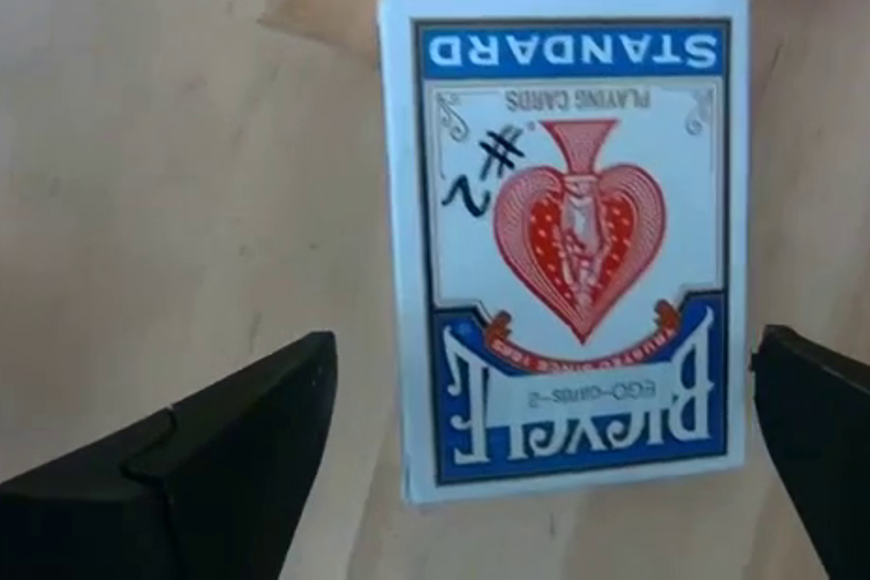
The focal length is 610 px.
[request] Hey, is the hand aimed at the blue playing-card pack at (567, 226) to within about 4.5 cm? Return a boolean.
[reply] True
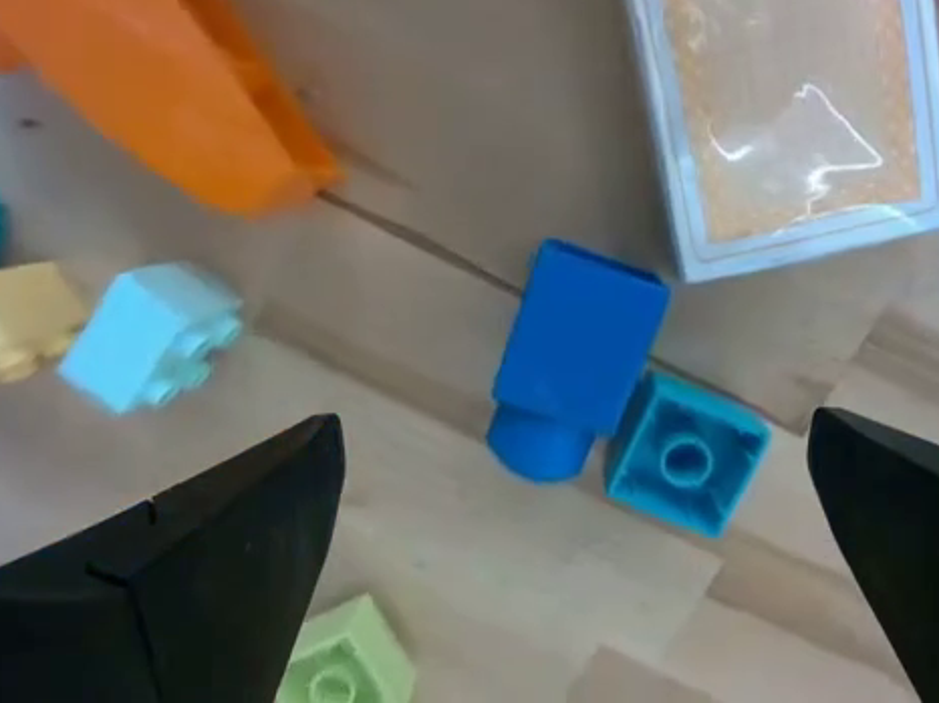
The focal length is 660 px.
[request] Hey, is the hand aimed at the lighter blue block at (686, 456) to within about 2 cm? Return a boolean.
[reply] False
